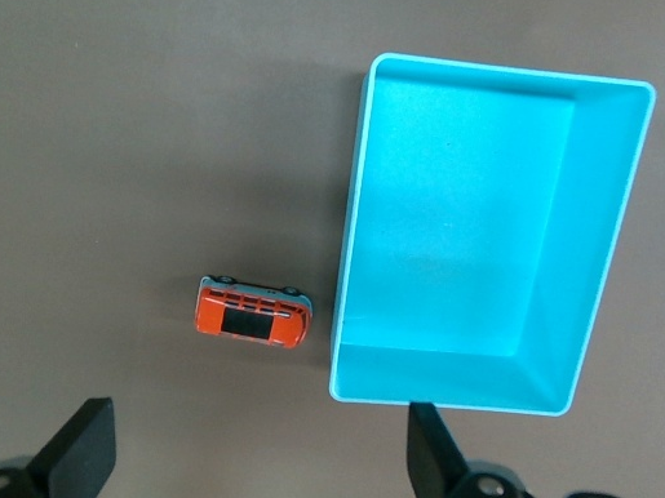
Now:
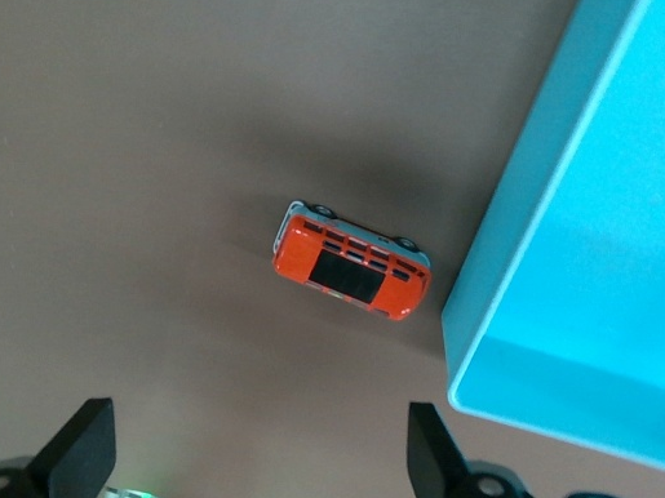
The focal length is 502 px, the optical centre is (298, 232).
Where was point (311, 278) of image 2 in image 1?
[223, 329]
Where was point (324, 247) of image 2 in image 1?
[226, 305]
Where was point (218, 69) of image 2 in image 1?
[131, 196]
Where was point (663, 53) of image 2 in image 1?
[420, 133]
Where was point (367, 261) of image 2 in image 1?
[258, 309]
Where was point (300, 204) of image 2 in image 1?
[207, 278]
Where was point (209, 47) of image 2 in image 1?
[121, 183]
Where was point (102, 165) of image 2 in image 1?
[59, 279]
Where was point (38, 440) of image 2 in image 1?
out of view
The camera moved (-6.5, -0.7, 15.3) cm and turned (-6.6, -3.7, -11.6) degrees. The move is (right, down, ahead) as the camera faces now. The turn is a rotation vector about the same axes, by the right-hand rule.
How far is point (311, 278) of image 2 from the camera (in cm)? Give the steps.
Match in image 1: (223, 329)
Lens distortion: small
Without the rotation = (223, 329) rotated by (6.6, 3.7, 11.6) degrees = (245, 257)
Disparity in x = 245 - 311 = -66 px
Pixels from centre = 245 - 298 = -53 px
Depth = (focal length * move right - pixels from centre * move ahead) / disparity = (502 * (-6.5) - (-53) * 15.3) / (-66) = (-3263 - (-810.9)) / (-66) = -2452.1 / (-66) = 37.2 cm
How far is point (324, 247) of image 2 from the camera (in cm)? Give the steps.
Match in image 1: (226, 305)
Lens distortion: small
Without the rotation = (226, 305) rotated by (6.6, 3.7, 11.6) degrees = (252, 234)
Disparity in x = 252 - 324 = -72 px
Pixels from centre = 252 - 298 = -46 px
Depth = (focal length * move right - pixels from centre * move ahead) / disparity = (502 * (-6.5) - (-46) * 15.3) / (-72) = (-3263 - (-703.8)) / (-72) = -2559.2 / (-72) = 35.5 cm
